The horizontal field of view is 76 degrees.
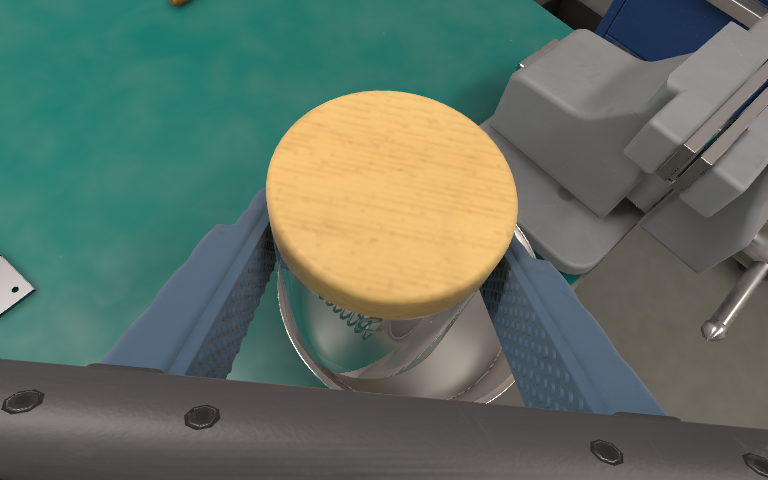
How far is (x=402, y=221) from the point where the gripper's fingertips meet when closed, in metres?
0.060

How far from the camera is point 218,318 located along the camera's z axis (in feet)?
0.371

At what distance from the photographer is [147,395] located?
72mm

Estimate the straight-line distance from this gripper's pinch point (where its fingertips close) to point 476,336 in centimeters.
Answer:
12.1

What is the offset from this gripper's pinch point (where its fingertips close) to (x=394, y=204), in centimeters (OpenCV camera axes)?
(0.4, -0.5, -5.8)

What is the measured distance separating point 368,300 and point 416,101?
75 mm

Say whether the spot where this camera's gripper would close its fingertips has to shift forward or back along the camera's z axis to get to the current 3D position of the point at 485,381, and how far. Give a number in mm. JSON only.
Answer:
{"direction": "forward", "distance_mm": 67}

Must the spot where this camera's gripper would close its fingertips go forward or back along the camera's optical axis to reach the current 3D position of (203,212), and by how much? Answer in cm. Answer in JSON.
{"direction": "forward", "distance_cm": 11.8}

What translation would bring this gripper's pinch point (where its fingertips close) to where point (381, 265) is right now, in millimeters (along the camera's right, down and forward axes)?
(1, 13, -68)

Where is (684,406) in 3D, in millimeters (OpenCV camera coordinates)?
(656, 364, 1082)

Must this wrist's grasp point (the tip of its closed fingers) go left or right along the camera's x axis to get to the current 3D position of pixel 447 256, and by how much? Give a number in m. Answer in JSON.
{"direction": "right", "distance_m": 0.020}

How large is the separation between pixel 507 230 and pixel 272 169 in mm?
74

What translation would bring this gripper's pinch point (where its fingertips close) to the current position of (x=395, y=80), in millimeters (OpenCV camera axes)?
(11, -124, 195)

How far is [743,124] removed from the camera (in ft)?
0.798

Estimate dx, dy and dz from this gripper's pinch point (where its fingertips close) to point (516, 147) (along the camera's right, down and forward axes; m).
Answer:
(0.098, -0.062, 0.153)

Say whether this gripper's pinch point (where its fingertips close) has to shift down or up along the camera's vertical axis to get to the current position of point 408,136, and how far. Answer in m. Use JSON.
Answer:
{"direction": "up", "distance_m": 0.029}

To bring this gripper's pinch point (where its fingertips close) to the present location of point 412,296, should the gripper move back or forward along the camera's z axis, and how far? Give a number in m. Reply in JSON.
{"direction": "back", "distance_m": 0.071}

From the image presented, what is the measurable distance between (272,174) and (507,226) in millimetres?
74

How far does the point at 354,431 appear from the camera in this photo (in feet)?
0.231

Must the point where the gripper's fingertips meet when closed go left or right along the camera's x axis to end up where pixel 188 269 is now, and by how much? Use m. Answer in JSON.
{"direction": "left", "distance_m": 0.049}
